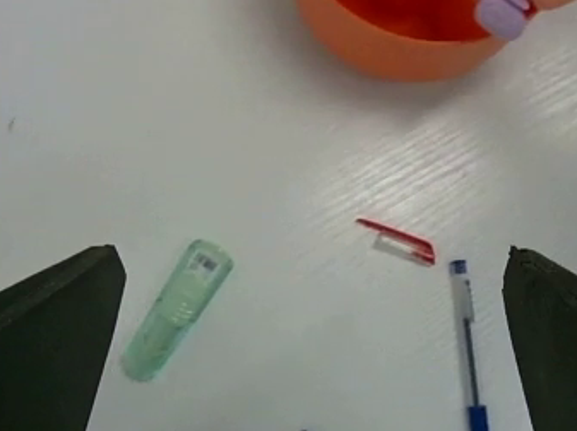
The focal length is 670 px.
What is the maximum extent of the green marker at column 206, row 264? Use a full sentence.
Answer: Along its longest axis, the green marker at column 206, row 264 measures 0.086 meters.
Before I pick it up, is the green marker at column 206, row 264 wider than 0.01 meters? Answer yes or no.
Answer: Yes
